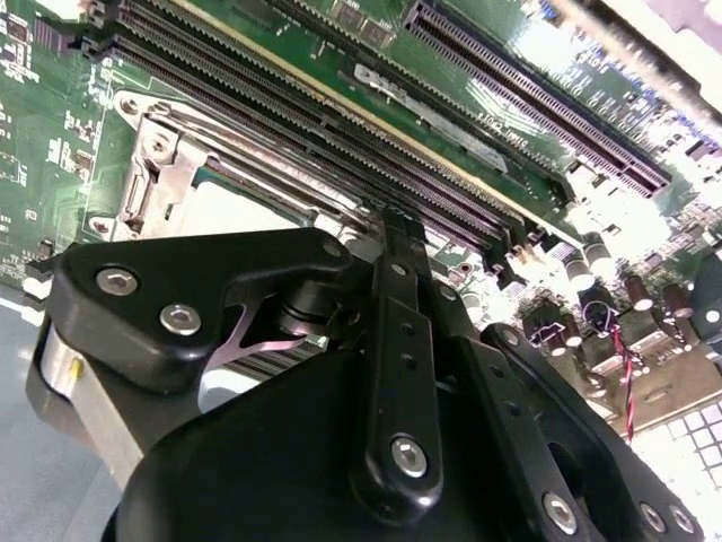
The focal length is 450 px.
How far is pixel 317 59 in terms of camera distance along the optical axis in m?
0.102

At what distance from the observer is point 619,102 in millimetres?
123

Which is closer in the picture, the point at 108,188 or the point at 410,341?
the point at 410,341

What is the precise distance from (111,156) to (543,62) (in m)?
0.137

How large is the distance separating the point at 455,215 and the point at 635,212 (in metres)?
0.059

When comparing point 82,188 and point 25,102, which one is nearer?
point 25,102

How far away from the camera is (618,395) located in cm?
18.0

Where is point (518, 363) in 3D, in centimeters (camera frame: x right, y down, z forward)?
(3.9, 2.3, 10.8)

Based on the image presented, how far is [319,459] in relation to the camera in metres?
0.064

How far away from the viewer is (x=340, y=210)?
0.153 m

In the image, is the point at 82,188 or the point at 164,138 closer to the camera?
the point at 164,138

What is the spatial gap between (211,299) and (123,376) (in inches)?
0.73

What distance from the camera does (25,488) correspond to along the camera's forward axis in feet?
0.530

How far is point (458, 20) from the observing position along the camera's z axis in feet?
0.347

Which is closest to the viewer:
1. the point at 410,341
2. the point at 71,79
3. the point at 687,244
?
the point at 410,341

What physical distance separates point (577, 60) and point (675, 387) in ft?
0.408

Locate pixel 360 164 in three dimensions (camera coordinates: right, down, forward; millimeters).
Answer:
(0, -33, 142)

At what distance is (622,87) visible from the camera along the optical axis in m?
0.120

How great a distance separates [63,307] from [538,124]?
125 millimetres

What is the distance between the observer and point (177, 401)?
71mm

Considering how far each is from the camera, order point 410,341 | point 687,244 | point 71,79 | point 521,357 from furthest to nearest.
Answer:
point 687,244, point 71,79, point 521,357, point 410,341

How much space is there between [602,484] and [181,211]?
0.141 m

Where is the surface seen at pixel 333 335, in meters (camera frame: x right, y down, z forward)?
(-0.006, 0.016, 0.107)
